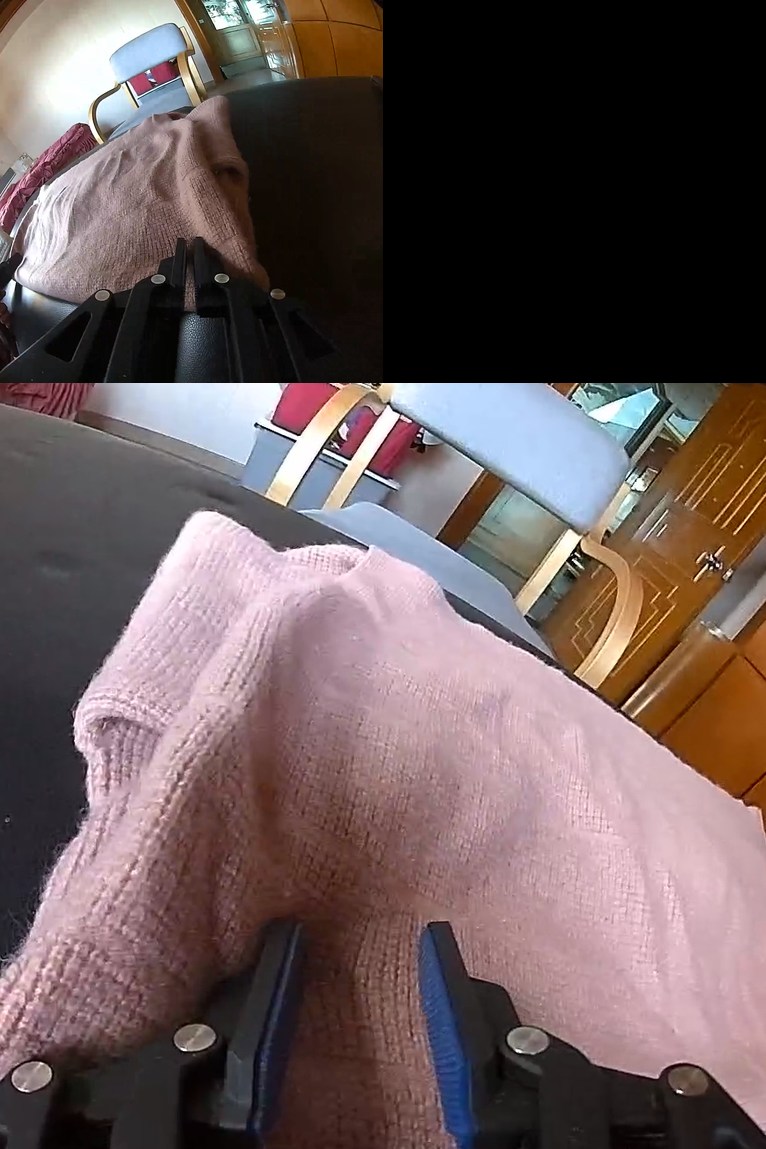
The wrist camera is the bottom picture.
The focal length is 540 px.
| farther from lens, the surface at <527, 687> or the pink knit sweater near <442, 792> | surface at <527, 687> |
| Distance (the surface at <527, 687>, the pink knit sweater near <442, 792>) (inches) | 3.8 |
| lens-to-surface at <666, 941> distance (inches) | 7.1 |
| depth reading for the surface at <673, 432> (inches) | 95.3 |
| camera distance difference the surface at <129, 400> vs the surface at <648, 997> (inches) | 65.4 |
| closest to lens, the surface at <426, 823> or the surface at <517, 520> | surface at <426, 823> |
